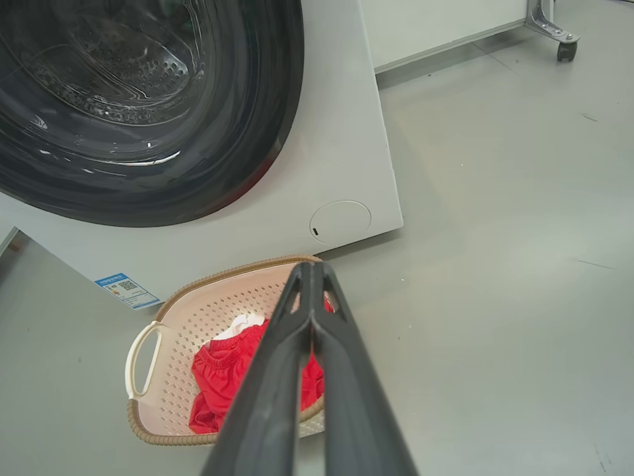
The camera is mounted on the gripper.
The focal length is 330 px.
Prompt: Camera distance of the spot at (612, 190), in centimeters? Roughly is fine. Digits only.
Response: 56

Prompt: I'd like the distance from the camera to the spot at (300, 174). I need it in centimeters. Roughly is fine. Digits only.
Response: 52

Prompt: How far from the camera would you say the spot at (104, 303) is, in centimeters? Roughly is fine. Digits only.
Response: 84

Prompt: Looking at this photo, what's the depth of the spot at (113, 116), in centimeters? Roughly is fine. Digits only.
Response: 47

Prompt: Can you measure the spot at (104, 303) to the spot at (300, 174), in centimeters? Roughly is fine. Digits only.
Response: 67

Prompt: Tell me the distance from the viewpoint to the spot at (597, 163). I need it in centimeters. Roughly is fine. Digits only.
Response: 61

